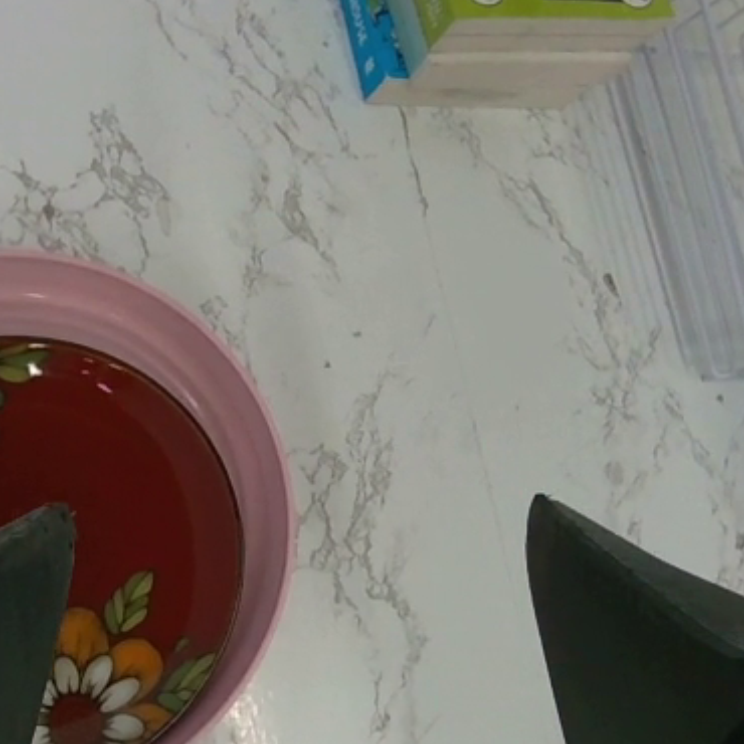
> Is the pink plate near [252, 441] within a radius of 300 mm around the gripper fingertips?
Yes.
